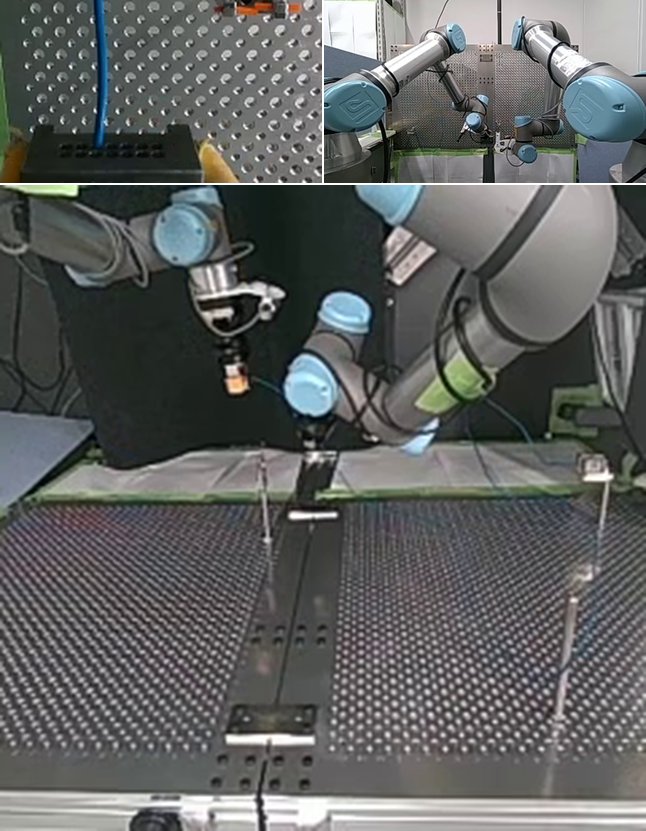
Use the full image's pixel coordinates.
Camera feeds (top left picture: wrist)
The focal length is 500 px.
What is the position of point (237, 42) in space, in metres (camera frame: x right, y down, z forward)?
(0.062, -0.040, 0.423)

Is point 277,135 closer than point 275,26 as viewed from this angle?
No

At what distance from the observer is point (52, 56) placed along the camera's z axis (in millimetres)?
429

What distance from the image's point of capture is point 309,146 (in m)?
0.444

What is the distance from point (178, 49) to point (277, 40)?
7.8 centimetres

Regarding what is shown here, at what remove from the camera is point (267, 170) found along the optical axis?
455 mm

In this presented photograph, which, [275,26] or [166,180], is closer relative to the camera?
[166,180]

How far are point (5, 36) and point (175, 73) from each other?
14.9 centimetres

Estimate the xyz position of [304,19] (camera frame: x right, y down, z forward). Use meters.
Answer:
(0.111, -0.057, 0.413)

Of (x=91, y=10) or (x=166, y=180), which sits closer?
(x=166, y=180)

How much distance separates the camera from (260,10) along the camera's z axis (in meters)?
0.257

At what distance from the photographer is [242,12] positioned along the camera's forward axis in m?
0.259

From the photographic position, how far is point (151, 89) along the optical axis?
43.4 cm

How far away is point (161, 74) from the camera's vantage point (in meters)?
0.430

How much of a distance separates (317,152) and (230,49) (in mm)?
116

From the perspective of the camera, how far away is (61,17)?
419 millimetres

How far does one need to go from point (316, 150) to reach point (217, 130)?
0.083 m
